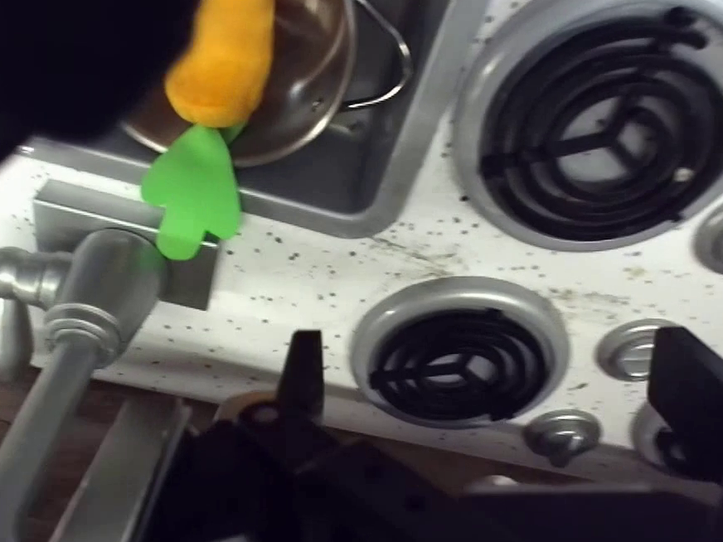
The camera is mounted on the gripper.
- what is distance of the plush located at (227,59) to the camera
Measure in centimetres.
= 24.4
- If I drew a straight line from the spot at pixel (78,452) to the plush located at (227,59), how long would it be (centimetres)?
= 29.2
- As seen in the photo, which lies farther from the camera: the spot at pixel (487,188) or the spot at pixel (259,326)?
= spot at pixel (259,326)
